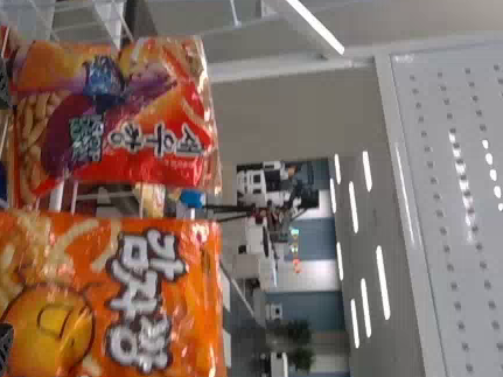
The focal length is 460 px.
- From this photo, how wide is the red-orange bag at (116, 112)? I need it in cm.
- About 13.3 cm, judging by the image.
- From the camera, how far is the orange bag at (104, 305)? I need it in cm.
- Roughly 34.9 cm from the viewpoint.
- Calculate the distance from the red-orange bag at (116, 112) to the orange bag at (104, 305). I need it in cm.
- Straight line: 17.0 cm.
